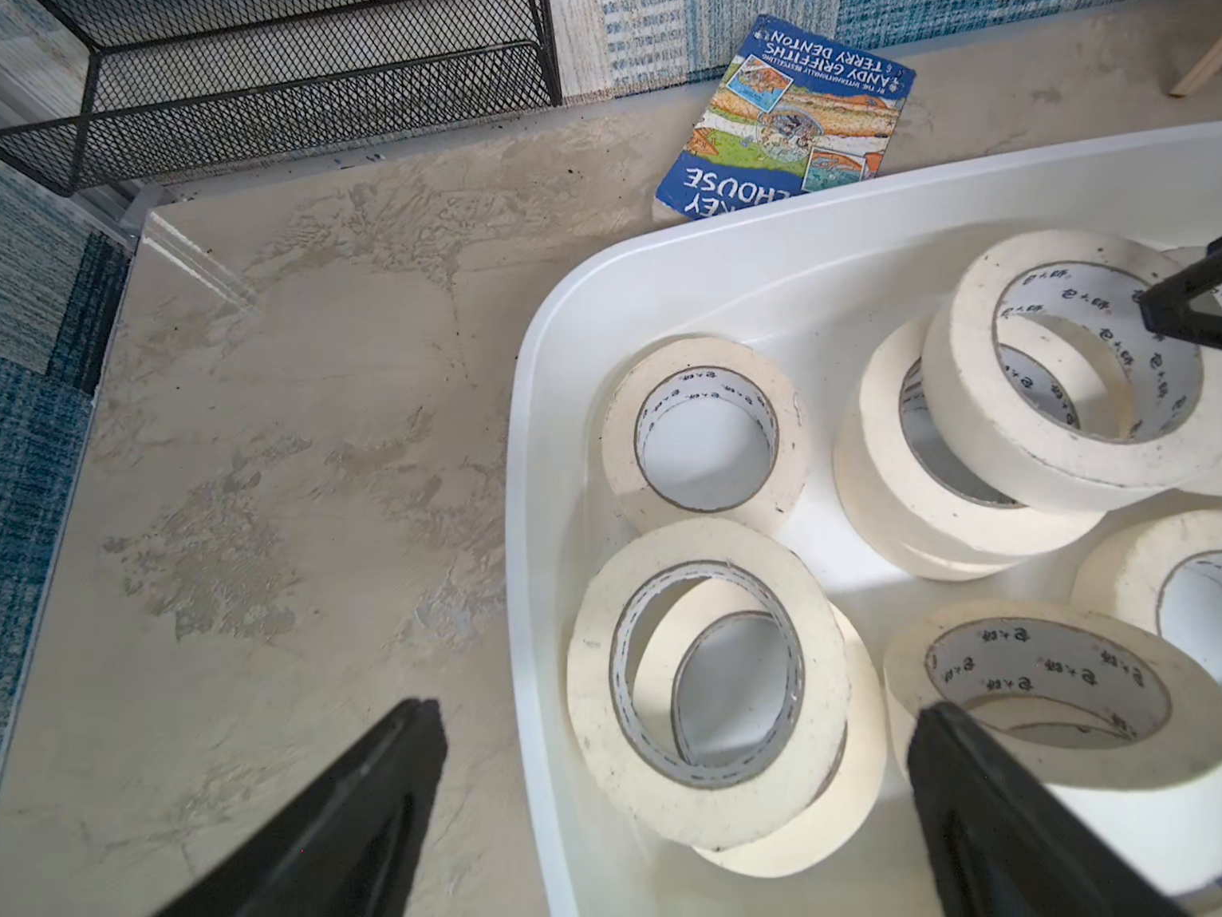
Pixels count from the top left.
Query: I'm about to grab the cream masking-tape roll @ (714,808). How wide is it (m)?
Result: 0.112 meters
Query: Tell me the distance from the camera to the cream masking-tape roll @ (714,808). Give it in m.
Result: 0.198 meters
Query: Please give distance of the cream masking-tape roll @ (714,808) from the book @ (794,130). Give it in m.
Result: 0.382 meters
